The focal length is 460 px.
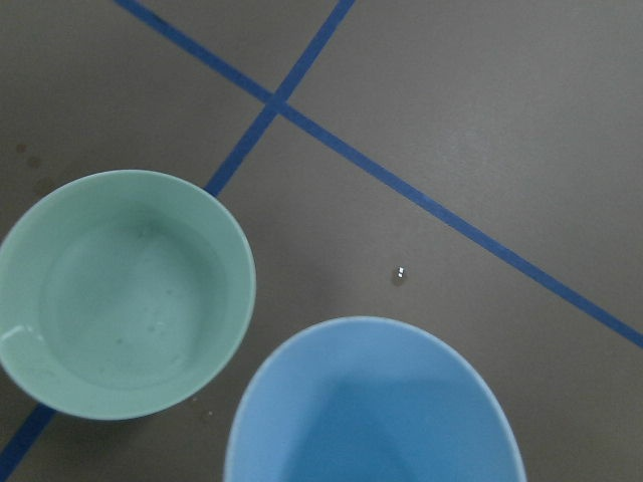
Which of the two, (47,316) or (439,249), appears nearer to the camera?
(47,316)

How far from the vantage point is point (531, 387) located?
29.9 centimetres

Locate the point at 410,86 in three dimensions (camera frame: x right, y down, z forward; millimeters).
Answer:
(69, -119, 361)

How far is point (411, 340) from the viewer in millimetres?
165

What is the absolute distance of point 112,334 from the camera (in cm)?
26.3

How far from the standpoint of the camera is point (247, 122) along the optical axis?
32.6 centimetres

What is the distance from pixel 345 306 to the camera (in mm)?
295

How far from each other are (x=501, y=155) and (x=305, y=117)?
0.501 ft

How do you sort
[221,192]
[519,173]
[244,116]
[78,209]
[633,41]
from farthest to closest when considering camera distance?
[633,41] → [519,173] → [244,116] → [221,192] → [78,209]

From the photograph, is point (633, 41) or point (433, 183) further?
point (633, 41)

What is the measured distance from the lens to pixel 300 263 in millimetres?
299

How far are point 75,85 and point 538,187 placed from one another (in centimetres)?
33.9

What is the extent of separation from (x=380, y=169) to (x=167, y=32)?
0.185m

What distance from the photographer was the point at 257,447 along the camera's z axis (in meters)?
0.161

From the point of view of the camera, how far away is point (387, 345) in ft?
0.550

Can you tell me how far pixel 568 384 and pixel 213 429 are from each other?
0.227m

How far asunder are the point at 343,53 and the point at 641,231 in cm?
26.7

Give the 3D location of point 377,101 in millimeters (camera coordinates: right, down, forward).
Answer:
(42, -104, 351)

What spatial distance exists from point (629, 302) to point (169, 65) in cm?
37.1

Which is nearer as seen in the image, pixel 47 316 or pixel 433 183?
pixel 47 316

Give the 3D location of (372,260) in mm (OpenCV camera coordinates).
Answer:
(34, 14, 309)

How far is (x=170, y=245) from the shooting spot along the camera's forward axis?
0.284m

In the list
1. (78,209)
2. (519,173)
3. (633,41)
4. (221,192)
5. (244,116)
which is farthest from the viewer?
(633,41)
